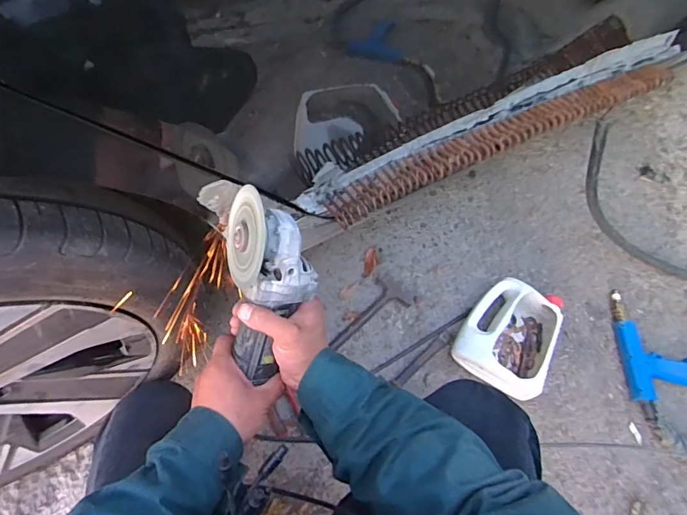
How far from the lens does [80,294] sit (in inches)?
17.56

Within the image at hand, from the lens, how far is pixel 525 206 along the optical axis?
115.3 centimetres

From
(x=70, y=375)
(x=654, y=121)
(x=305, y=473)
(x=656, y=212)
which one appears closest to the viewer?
(x=70, y=375)

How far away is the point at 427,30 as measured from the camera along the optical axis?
1.966m

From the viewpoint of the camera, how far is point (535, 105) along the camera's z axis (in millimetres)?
709

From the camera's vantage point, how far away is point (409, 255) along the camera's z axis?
1060 millimetres

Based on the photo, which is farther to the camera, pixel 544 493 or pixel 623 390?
pixel 623 390

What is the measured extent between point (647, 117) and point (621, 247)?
49.5cm

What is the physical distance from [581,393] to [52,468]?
3.376ft

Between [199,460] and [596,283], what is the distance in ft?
3.214

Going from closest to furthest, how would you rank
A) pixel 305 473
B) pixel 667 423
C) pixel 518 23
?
1. pixel 305 473
2. pixel 667 423
3. pixel 518 23

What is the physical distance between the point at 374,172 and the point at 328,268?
45.0 cm

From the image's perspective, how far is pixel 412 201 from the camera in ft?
3.715

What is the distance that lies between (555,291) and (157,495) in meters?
0.920

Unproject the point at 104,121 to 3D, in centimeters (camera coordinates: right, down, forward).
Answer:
(-15.7, -9.0, 29.2)

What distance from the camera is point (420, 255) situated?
1059 mm

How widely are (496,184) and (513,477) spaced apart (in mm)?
895

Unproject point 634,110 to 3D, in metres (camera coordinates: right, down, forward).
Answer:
(0.840, -0.426, 1.325)

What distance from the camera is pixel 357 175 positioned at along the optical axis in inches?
23.64

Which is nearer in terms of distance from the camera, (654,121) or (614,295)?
(614,295)

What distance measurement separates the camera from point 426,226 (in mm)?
1098

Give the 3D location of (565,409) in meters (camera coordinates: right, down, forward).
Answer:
(0.449, 0.307, 0.924)
